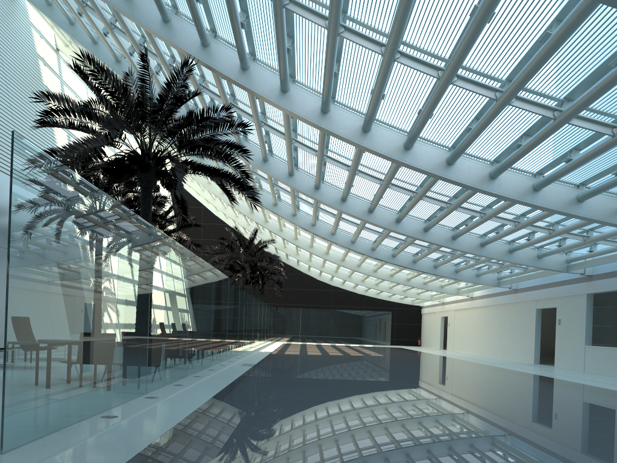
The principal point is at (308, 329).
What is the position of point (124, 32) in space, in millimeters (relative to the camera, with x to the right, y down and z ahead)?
(-4947, -7978, 14117)

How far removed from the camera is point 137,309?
7622 mm

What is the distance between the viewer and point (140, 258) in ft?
25.3

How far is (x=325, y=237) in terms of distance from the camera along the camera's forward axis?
76.3 feet

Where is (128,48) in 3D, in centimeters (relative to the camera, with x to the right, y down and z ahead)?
(-537, -835, 1563)

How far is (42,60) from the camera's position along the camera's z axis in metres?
21.3

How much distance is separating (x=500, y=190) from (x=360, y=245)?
1230 cm

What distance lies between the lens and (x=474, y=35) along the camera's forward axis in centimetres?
679

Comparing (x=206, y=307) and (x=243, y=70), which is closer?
(x=243, y=70)

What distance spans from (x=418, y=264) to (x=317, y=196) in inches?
306

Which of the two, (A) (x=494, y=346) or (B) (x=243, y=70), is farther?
(A) (x=494, y=346)

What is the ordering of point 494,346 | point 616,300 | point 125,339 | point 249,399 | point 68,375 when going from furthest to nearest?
point 494,346 → point 616,300 → point 249,399 → point 125,339 → point 68,375

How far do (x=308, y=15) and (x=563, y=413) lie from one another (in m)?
7.32

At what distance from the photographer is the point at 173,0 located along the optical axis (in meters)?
10.9

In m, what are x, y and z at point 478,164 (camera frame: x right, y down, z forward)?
(3.60, -3.47, 11.11)

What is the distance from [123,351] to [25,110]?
1629 centimetres

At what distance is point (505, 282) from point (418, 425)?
58.4 ft

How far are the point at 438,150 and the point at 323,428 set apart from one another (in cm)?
746

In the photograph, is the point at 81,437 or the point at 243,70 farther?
the point at 243,70

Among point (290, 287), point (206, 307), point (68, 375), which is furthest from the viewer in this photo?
point (290, 287)

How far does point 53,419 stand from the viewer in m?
5.16

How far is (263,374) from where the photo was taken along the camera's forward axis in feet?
42.0

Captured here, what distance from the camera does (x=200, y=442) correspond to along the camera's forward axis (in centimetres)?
520
